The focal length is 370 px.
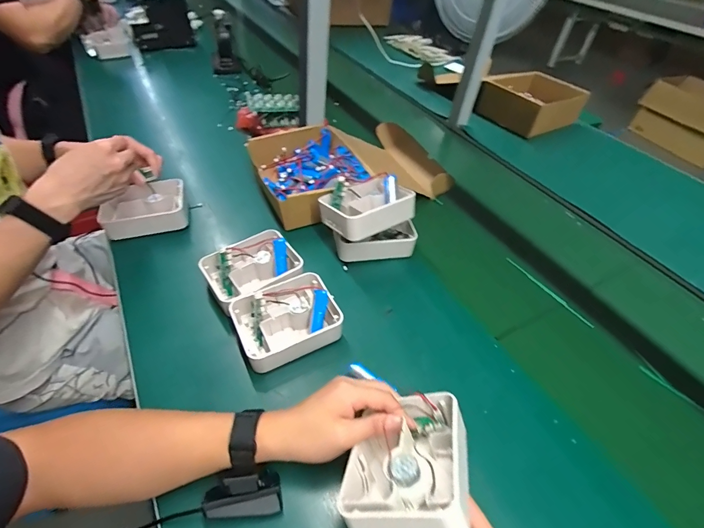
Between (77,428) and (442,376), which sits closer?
(77,428)

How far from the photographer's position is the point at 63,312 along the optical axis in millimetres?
638

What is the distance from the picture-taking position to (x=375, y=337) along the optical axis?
517 millimetres

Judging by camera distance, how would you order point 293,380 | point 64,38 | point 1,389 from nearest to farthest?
point 293,380 < point 1,389 < point 64,38

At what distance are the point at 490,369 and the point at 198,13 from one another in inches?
58.62

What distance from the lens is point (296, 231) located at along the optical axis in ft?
2.130

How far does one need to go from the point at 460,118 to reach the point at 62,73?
3.837ft

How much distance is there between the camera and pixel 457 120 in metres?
0.982

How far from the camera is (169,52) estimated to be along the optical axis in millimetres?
1188

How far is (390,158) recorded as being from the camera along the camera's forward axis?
2.895 ft

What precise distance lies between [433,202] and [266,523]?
1.979ft

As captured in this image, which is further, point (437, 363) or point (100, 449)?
point (437, 363)

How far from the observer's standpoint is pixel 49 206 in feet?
1.506

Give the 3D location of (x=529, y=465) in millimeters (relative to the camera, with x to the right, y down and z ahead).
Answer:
(204, 232, 424)

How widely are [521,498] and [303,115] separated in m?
0.731

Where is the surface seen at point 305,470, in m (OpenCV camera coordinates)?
(-0.049, 0.218, 0.391)

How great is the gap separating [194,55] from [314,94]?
72.1 cm

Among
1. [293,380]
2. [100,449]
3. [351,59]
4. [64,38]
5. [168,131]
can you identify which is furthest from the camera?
[351,59]

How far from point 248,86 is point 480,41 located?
2.055 ft

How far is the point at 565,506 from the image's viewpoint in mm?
392

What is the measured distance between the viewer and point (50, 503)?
1.090 feet

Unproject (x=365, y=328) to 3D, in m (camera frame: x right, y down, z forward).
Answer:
(0.020, 0.091, 0.525)

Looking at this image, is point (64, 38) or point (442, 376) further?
point (64, 38)
